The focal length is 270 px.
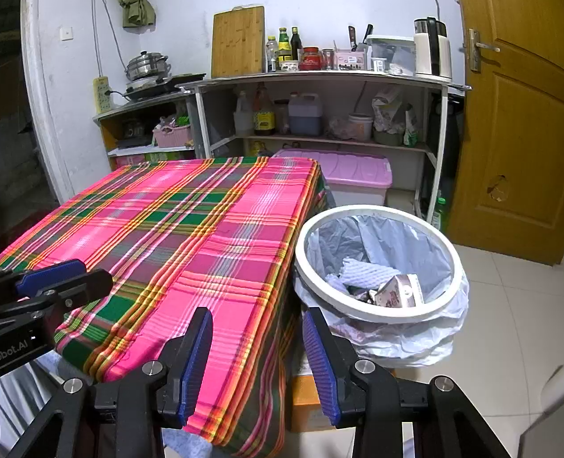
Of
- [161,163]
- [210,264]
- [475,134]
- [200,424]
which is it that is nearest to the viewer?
[200,424]

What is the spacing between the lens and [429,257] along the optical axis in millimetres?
392

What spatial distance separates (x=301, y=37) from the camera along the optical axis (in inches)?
46.05

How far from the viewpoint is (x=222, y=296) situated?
260 mm

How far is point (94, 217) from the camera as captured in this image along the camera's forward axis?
0.44 metres

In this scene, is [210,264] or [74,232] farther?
[74,232]

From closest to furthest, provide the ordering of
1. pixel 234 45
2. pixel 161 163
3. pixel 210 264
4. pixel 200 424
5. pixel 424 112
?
1. pixel 200 424
2. pixel 210 264
3. pixel 161 163
4. pixel 424 112
5. pixel 234 45

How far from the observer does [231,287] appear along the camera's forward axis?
0.27 m

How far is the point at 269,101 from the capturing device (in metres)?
1.30

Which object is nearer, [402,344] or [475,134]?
[402,344]

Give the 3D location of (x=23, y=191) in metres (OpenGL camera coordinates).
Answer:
(-2.866, 0.497, -2.022)

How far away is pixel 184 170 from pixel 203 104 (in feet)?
2.15

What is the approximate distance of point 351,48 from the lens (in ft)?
3.71

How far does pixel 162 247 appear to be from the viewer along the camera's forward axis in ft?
1.12

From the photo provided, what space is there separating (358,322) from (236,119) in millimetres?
1293

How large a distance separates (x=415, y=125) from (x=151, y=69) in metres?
1.52

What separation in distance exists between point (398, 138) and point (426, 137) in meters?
0.18

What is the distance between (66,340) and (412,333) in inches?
15.06

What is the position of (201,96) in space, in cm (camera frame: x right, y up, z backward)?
(-34.4, 60.0, -108.4)

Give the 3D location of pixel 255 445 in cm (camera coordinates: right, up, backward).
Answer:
(-2.0, -20.2, -19.6)

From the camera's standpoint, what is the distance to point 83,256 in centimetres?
33.0

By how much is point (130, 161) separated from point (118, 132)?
215 millimetres

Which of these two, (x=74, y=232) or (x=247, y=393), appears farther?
(x=74, y=232)
